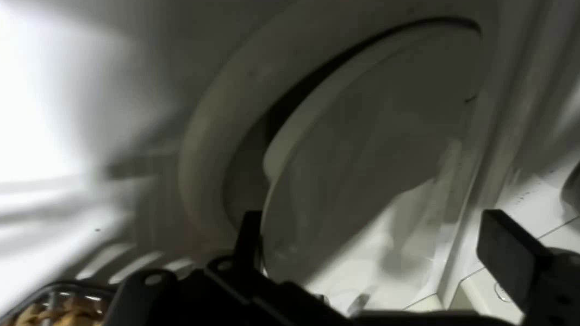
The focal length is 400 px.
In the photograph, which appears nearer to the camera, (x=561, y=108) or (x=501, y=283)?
(x=501, y=283)

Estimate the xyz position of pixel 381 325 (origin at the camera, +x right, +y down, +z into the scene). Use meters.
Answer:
(0.021, 0.037, 0.089)

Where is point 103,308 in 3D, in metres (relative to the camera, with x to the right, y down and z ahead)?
(-0.087, 0.068, 0.186)

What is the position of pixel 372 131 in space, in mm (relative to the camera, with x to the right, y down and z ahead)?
(32, -12, 154)

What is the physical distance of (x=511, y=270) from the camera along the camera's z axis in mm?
135

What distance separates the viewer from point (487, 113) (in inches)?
8.11

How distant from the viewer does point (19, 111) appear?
0.113 metres

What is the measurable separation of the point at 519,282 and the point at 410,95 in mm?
75

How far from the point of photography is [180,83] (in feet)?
0.411

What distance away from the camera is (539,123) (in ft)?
0.780

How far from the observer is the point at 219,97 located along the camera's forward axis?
130 millimetres

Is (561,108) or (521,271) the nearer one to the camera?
(521,271)

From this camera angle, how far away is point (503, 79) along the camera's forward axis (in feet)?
0.622

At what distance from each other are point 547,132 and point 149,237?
0.245 m

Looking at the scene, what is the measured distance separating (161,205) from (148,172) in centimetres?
2.0

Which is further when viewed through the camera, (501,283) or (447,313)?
(501,283)

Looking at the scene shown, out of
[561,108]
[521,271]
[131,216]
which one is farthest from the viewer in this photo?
[561,108]

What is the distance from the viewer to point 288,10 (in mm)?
121

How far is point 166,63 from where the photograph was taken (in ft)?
0.391

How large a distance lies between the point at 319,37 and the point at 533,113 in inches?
6.38

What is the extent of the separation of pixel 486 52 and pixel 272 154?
103 mm

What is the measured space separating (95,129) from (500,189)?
0.262 metres

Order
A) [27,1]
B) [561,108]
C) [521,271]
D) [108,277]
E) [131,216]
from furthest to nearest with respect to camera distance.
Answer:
[561,108] > [108,277] > [131,216] > [521,271] > [27,1]
